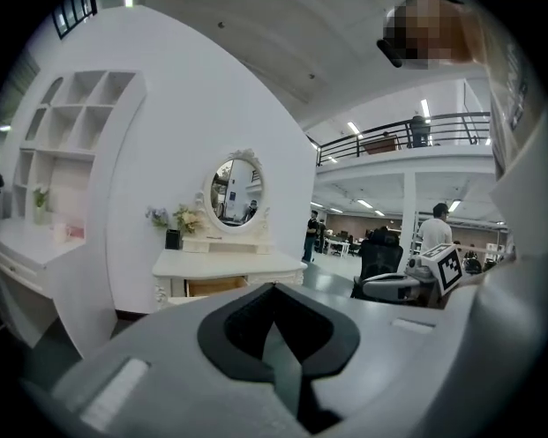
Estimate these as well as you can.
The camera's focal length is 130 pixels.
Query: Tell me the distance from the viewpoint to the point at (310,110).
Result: 429.5 cm
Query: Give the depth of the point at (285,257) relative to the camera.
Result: 114.4 cm
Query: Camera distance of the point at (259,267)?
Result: 83.9 cm
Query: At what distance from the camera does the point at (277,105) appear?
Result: 125.9 cm
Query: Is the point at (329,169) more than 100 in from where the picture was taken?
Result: Yep
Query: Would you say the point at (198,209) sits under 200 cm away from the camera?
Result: Yep
